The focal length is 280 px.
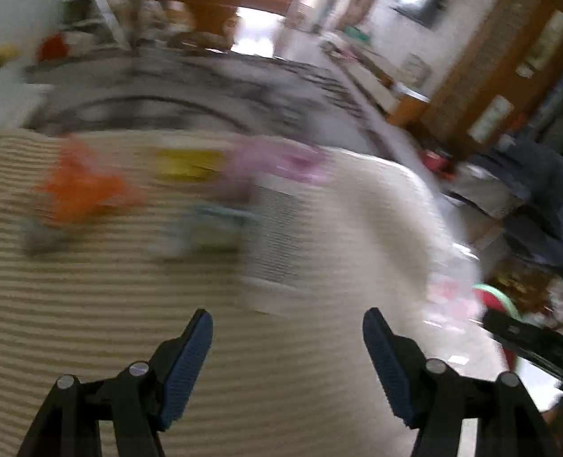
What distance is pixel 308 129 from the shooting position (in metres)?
0.414

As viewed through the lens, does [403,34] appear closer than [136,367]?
No

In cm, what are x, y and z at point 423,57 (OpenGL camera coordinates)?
(145.8, 181.5, -218.5)

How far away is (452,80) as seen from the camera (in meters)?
1.881

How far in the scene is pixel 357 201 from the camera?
344 millimetres

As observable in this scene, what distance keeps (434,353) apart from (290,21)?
5093 mm

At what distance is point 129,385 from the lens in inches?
2.47

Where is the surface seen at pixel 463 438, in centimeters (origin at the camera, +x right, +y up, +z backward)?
(20.2, -23.2, -18.6)

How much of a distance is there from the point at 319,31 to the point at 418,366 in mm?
5061

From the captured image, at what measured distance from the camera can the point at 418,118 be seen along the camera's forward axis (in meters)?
2.349

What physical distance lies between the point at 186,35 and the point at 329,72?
0.374m

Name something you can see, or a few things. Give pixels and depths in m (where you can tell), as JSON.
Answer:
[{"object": "yellow packet", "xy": [188, 164], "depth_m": 0.253}, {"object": "orange wrapper", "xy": [81, 190], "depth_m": 0.186}, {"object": "white tissue pack", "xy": [277, 239], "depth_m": 0.207}, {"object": "dark blue jacket", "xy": [558, 213]}, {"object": "cloth", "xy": [68, 320], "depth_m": 0.163}, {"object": "pink wrapper", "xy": [282, 164], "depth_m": 0.278}]

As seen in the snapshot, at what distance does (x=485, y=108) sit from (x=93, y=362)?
8.761 feet

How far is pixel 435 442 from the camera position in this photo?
4.2cm

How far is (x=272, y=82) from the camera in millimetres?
487

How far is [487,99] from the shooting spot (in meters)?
1.626

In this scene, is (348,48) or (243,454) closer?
(243,454)

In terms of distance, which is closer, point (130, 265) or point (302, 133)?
point (130, 265)
